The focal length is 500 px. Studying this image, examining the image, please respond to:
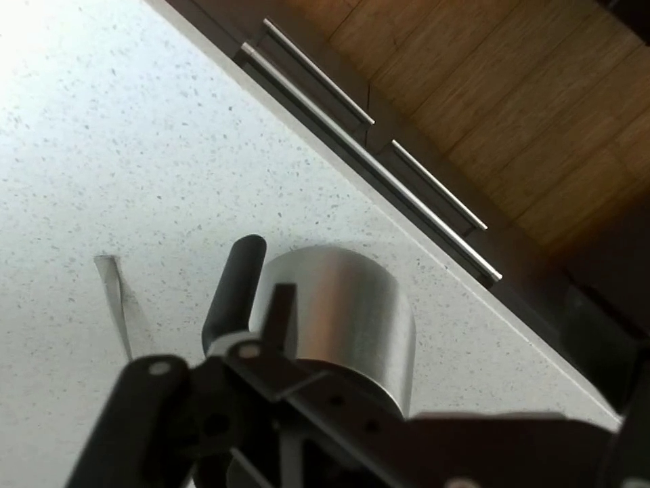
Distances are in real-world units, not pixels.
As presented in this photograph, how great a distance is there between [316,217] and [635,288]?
898mm

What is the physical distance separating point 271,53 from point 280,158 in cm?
21.7

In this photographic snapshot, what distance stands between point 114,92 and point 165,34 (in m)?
0.06

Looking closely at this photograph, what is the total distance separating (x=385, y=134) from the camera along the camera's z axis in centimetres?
71.4

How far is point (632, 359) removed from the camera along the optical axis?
12.3 centimetres

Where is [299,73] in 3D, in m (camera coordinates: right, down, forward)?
(-0.029, -0.193, 0.564)

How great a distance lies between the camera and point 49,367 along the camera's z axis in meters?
0.50

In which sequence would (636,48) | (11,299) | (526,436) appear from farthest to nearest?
(636,48), (11,299), (526,436)

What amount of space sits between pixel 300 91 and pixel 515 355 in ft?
1.00

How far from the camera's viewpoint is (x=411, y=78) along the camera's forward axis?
117.4 centimetres

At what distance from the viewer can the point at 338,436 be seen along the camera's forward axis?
0.08 m

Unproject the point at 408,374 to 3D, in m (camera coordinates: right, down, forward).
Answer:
(0.060, 0.094, 0.356)

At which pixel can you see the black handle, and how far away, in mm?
(235, 291), 303 mm

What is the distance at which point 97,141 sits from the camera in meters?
0.40

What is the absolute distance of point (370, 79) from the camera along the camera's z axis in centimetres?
117.4

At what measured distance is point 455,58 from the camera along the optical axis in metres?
1.15

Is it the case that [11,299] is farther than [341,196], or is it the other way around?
[11,299]

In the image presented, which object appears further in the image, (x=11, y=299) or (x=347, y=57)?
(x=347, y=57)
